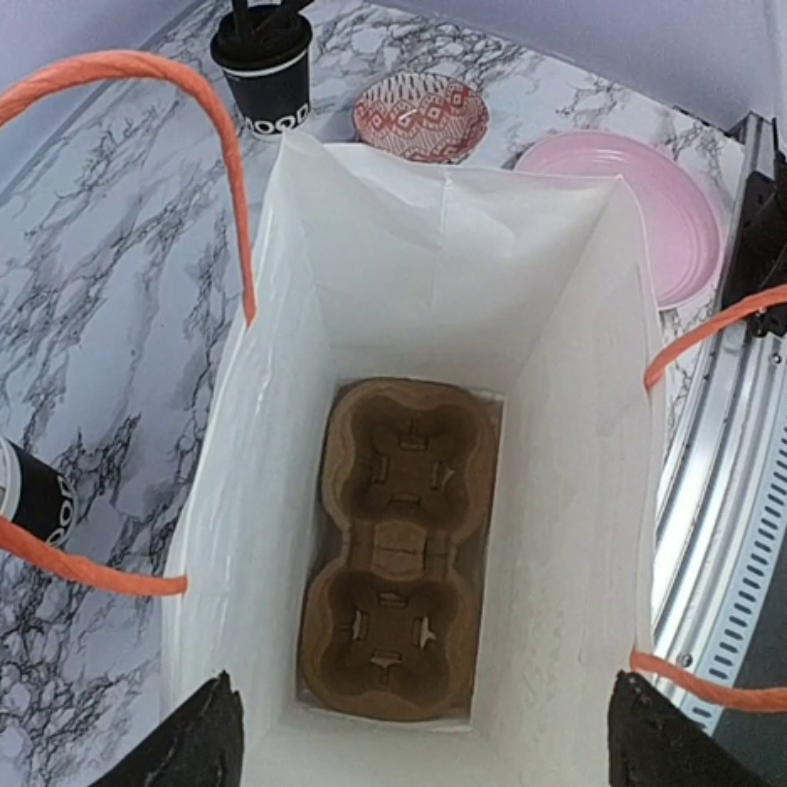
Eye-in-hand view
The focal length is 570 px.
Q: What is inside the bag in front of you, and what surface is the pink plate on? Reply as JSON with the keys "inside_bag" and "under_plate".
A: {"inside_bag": "brown cup carrier", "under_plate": "marble-patterned surface"}
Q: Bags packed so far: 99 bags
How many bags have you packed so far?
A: 99 bags
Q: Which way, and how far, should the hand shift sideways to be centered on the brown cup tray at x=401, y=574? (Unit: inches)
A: left by 0.5
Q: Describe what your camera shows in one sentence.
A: I am looking down into an open white bag with orange rope handles that holds a brown cup carrier, with cups and dishes around it on a marble-patterned surface.
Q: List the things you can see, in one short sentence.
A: I see a white bag with orange handles, a brown cup carrier, two dark cups, a red and white patterned bowl and a pink plate.
